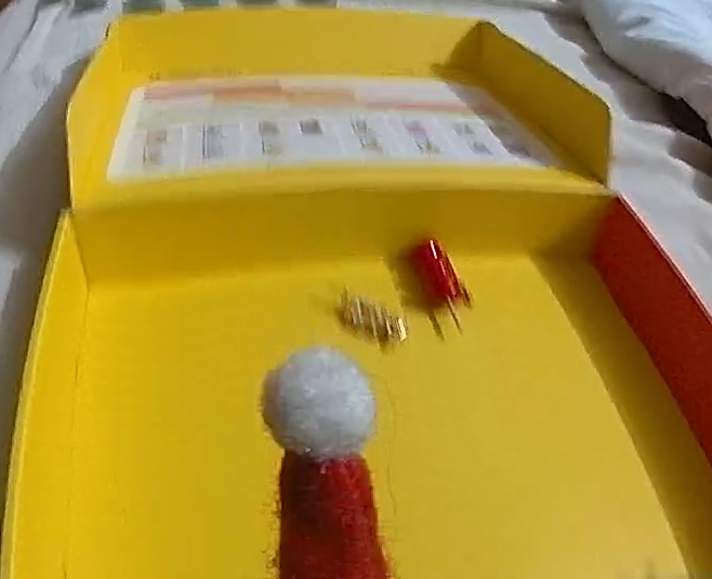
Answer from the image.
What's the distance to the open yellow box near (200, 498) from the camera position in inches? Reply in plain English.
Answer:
The scene depth at the open yellow box near (200, 498) is 10.8 inches.
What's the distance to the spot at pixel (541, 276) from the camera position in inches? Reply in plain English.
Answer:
The scene depth at the spot at pixel (541, 276) is 16.0 inches.
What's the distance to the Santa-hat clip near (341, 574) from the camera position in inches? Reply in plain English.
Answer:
The scene depth at the Santa-hat clip near (341, 574) is 3.2 inches.
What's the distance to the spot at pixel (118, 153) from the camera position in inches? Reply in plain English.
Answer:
The scene depth at the spot at pixel (118, 153) is 15.5 inches.
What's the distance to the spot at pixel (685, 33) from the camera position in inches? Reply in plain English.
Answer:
The scene depth at the spot at pixel (685, 33) is 25.3 inches.
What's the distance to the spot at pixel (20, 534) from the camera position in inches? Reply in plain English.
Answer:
The scene depth at the spot at pixel (20, 534) is 8.1 inches.
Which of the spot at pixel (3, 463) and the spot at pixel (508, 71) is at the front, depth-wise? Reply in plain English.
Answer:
In this photo, of the spot at pixel (3, 463) and the spot at pixel (508, 71), the one closer to the camera is the spot at pixel (3, 463).
